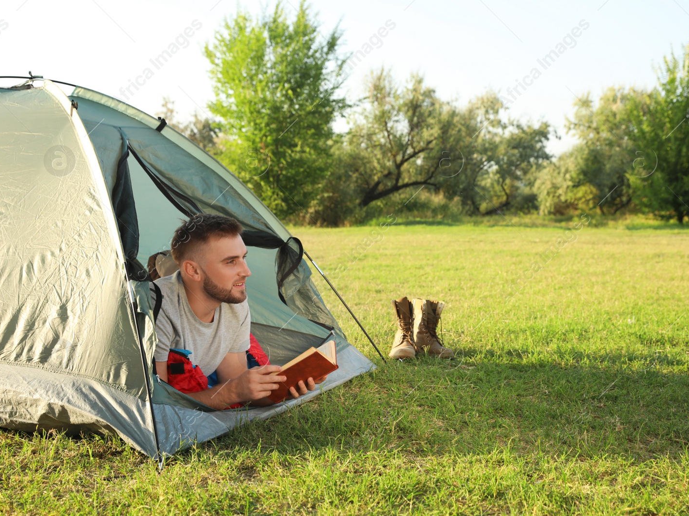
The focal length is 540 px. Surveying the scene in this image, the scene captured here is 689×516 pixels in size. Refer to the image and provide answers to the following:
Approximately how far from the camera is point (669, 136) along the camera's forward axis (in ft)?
59.9

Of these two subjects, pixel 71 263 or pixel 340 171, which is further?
pixel 340 171

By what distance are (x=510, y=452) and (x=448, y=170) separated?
70.8 feet

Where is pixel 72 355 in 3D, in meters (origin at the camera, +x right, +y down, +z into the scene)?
(-1.26, 0.45, 2.53)

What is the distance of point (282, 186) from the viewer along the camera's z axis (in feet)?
63.4

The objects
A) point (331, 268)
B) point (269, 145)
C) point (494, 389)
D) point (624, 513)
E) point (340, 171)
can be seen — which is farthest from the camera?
point (340, 171)

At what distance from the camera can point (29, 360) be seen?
8.53ft

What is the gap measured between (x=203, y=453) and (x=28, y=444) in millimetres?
815

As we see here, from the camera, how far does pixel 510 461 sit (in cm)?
235

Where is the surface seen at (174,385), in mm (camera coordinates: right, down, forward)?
(-855, 643, 2729)

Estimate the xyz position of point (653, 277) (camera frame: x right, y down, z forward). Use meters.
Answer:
(4.22, 0.26, 7.32)

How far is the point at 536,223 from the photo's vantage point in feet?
69.2

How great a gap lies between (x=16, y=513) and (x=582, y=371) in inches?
126

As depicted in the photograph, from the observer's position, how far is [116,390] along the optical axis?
2.45 meters

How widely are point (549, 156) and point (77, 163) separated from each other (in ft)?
91.8

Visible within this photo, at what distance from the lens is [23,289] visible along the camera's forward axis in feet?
8.70

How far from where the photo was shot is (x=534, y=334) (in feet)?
14.6

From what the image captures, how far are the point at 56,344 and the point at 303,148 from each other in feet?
55.5

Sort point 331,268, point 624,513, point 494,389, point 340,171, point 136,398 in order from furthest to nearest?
point 340,171, point 331,268, point 494,389, point 136,398, point 624,513

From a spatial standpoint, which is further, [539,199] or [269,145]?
[539,199]

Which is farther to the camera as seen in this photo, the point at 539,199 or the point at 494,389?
the point at 539,199

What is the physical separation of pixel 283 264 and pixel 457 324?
6.52 ft

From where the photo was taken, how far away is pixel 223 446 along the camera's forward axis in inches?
97.7
